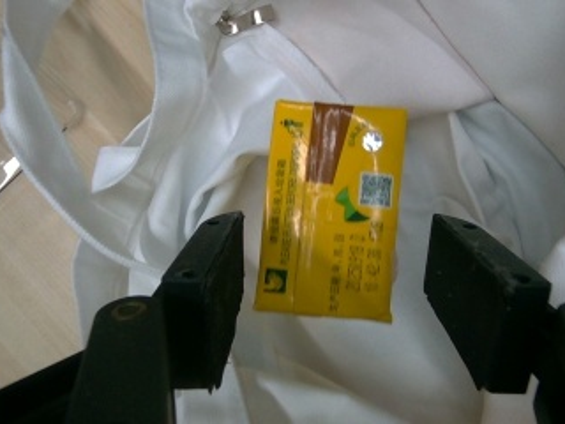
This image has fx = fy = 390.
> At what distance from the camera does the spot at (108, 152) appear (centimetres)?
It's 18 cm away.
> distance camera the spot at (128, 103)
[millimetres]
About 230 mm from the camera.
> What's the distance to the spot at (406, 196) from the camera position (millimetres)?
Its depth is about 212 mm.
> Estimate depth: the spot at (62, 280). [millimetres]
Looks like 220 mm.
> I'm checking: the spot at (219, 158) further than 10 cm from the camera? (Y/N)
Y.
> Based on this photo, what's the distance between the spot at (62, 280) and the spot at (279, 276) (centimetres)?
Estimated: 17 cm.
